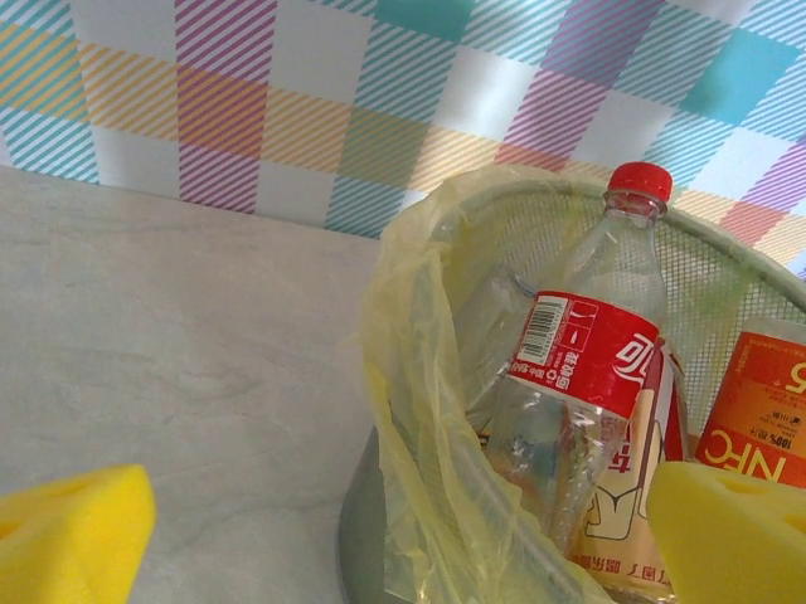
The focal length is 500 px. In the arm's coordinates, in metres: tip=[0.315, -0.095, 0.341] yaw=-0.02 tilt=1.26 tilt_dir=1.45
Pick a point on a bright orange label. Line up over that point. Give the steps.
Bright orange label: pixel (753, 437)
Going straight down, the gripper lands: below the image
Error right in the image ~ 0.209 m
Error up in the image ~ 0.085 m
Image right, in the arm's axes = (cos(yaw), sin(yaw)) = (cos(-0.02), sin(-0.02)) = (1.000, -0.020)
Image up, in the arm's axes = (-sin(yaw), cos(yaw)) = (0.020, 1.000)
Move = error right * image right + error up * image up = 0.209 * (1.000, -0.020) + 0.085 * (0.020, 1.000) = (0.211, 0.081) m
Goal = tip + move = (0.315, -0.095) + (0.211, 0.081) = (0.526, -0.014) m
Length of the move = sqrt(0.211**2 + 0.081**2) = 0.226 m
Lined up before moving (within 0.02 m)? 0.226 >= 0.02, so no
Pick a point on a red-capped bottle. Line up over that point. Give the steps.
Red-capped bottle: pixel (567, 395)
Going straight down, the gripper lands: below the image
Error right in the image ~ 0.105 m
Error up in the image ~ 0.091 m
Image right, in the arm's axes = (cos(yaw), sin(yaw)) = (cos(-0.02), sin(-0.02)) = (1.000, -0.020)
Image up, in the arm's axes = (-sin(yaw), cos(yaw)) = (0.020, 1.000)
Move = error right * image right + error up * image up = 0.105 * (1.000, -0.020) + 0.091 * (0.020, 1.000) = (0.107, 0.089) m
Goal = tip + move = (0.315, -0.095) + (0.107, 0.089) = (0.422, -0.006) m
Length of the move = sqrt(0.107**2 + 0.089**2) = 0.139 m
Lined up before moving (within 0.02 m)? 0.139 >= 0.02, so no
